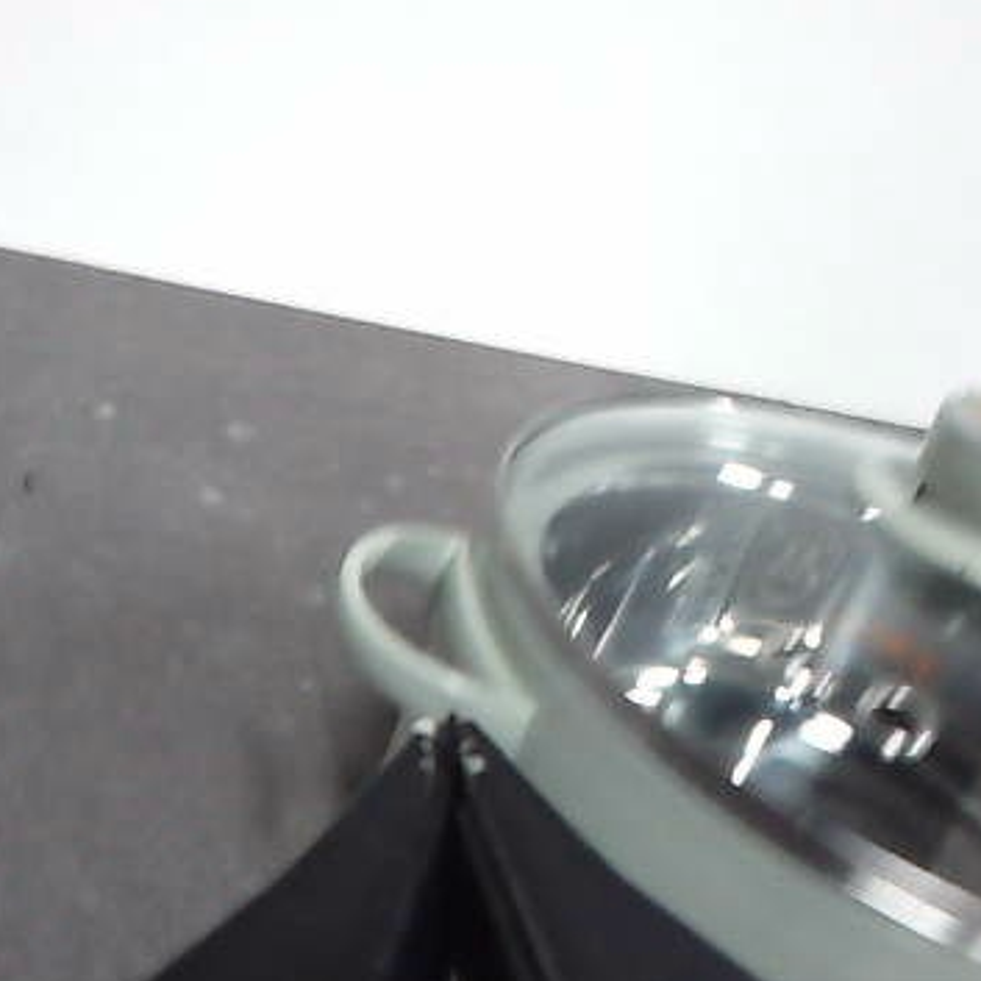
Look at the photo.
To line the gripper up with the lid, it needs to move 6.0 in right.
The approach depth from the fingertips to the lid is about 8.6 in.
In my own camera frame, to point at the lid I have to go down.
